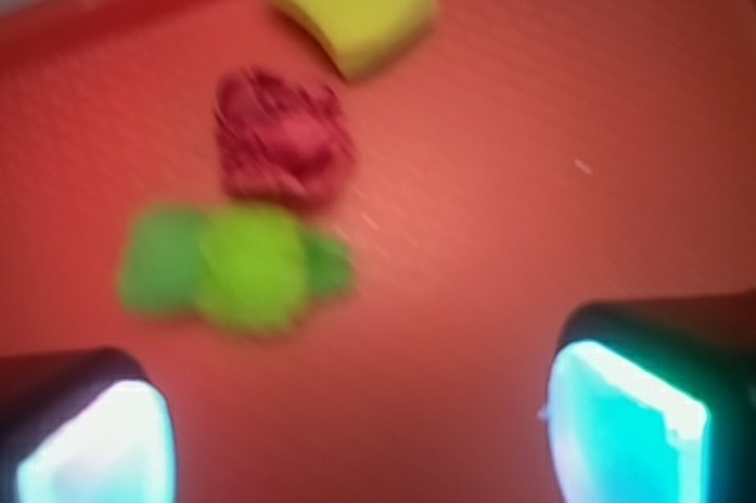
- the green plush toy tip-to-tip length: 7.5 centimeters.
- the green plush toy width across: 4.0 centimeters.
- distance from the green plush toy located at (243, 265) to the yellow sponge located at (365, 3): 10.2 centimeters.
